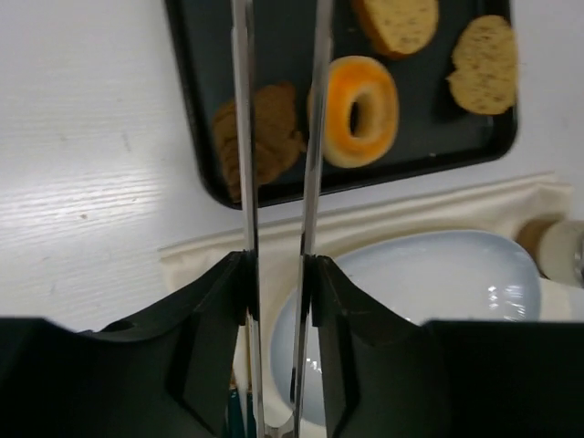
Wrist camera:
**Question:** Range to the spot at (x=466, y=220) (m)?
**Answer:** Depth: 0.393 m.

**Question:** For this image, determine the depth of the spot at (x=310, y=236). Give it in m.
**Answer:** Roughly 0.335 m.

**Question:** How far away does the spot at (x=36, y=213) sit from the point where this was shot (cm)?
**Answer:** I'd estimate 27.5 cm.

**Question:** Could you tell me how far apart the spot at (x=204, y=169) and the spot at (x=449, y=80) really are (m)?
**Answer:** Close to 0.265 m.

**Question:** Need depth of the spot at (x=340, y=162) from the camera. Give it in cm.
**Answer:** Roughly 31.7 cm from the viewpoint.

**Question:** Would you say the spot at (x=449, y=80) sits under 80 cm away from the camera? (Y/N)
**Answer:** Y

